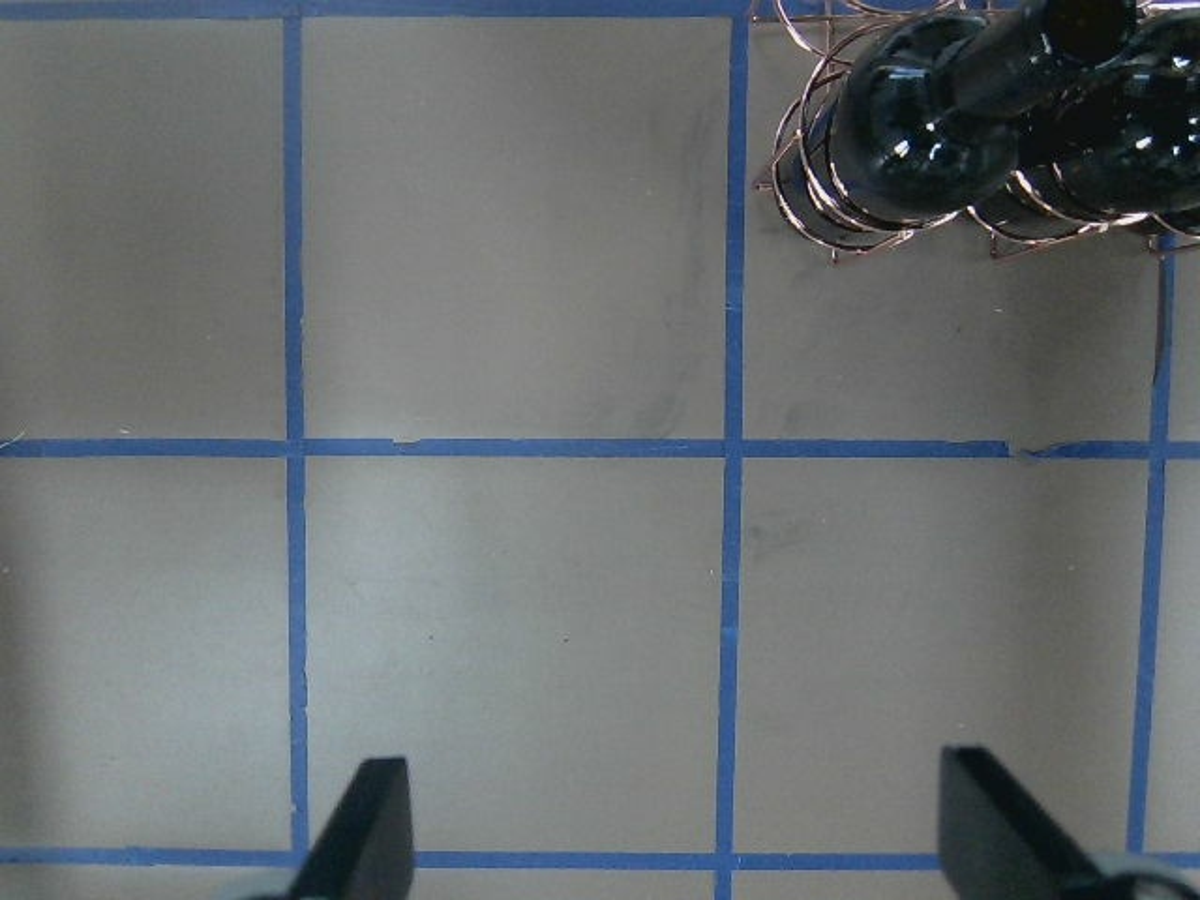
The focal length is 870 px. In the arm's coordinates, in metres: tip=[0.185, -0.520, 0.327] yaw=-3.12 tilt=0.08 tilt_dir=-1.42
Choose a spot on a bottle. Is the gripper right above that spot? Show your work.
Bottle: at (919, 135)
Spot straight below the gripper: (634, 545)
Error right in the picture ≈ 0.098 m
Error up in the picture ≈ 0.164 m
Picture right, in the arm's axes = (cos(yaw), sin(yaw)) = (cos(-3.12), sin(-3.12)) = (-1.000, -0.022)
Picture up, in the arm's axes = (-sin(yaw), cos(yaw)) = (0.022, -1.000)
Move = error right × picture right + error up × picture up = 0.098 × (-1.000, -0.022) + 0.164 × (0.022, -1.000) = (-0.094, -0.166) m
New position = tip + move = (0.185, -0.520) + (-0.094, -0.166) = (0.091, -0.686) m
Distance to move = √((-0.094)² + (-0.166)²) = 0.191 m
Lined up (within 0.02 m)? 0.191 ≥ 0.02, so no
